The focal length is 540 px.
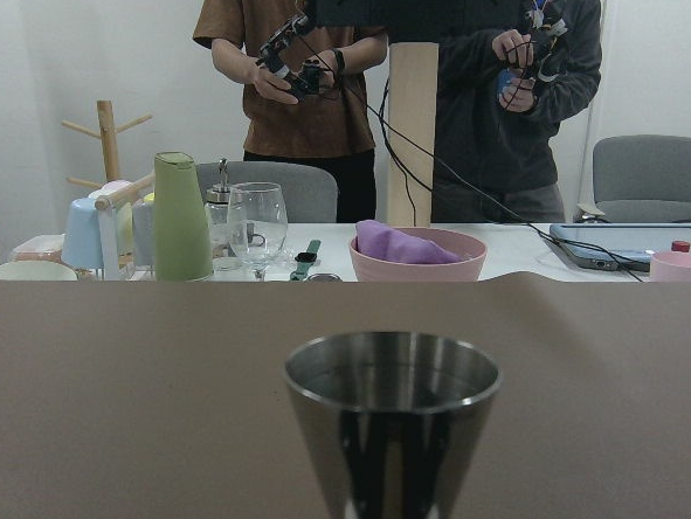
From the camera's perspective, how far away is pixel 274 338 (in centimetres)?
47.3

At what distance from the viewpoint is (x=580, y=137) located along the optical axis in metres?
2.455

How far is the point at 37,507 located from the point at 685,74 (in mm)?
2839

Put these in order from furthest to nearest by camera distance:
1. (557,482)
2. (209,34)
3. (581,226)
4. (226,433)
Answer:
1. (209,34)
2. (581,226)
3. (226,433)
4. (557,482)

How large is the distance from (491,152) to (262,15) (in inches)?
28.40

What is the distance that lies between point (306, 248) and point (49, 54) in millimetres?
1855

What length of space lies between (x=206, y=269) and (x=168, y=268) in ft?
0.148

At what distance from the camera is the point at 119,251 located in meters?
0.741

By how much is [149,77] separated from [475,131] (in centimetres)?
153.2

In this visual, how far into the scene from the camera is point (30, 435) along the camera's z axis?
13.49 inches

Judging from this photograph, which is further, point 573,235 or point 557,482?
point 573,235

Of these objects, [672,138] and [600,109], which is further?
[600,109]

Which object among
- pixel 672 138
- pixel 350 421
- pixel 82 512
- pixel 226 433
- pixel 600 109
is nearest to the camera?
pixel 350 421

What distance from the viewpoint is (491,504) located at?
0.940ft

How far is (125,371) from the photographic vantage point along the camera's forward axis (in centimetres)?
42.0

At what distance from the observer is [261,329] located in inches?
19.34

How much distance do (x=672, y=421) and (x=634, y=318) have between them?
0.175 m

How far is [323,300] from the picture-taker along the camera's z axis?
555mm

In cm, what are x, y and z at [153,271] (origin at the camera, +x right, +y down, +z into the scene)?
(-25.9, 1.7, 73.3)

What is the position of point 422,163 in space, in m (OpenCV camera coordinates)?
(0.165, -0.206, 1.168)

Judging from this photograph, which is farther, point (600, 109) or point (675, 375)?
point (600, 109)

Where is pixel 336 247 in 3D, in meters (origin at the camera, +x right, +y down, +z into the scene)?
(-0.019, -0.025, 1.114)

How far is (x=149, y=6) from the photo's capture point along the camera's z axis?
2.245 metres
